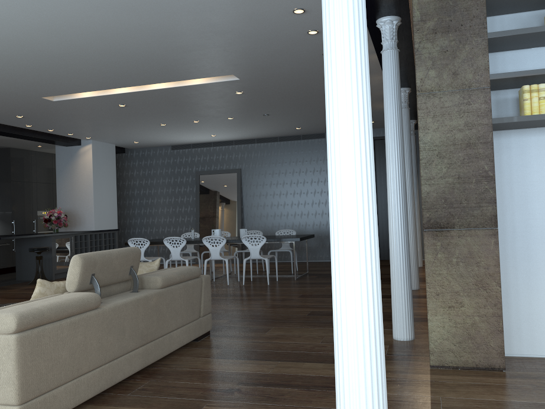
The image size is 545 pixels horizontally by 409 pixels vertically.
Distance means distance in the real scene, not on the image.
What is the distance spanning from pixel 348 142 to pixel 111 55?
4725 millimetres

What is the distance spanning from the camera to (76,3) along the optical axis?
14.4ft

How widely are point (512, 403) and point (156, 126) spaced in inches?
344

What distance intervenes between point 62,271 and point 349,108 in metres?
10.3

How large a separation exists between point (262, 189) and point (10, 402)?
1006cm

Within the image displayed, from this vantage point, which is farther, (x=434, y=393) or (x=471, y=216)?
(x=471, y=216)

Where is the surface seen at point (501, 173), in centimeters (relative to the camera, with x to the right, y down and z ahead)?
(178, -24, 406)

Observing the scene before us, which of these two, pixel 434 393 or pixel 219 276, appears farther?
pixel 219 276

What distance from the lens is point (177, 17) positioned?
4784 millimetres

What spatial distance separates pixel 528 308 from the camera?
400 centimetres

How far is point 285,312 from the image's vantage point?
6162mm

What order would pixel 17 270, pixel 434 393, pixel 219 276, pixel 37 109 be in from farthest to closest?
pixel 17 270 > pixel 219 276 > pixel 37 109 > pixel 434 393

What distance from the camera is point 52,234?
1057 cm

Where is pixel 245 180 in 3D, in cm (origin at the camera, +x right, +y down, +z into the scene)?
(-66, -59, 1281)

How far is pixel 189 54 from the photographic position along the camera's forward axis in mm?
5910

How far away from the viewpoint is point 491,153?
3706 mm

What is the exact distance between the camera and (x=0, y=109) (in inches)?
331

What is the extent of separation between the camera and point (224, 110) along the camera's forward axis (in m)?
9.14

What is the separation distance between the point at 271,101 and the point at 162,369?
544 centimetres

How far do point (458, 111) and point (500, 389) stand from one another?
74.6 inches

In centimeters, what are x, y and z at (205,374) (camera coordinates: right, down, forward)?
(-50, 126, 391)

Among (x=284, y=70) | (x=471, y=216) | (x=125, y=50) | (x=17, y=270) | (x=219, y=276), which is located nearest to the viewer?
(x=471, y=216)
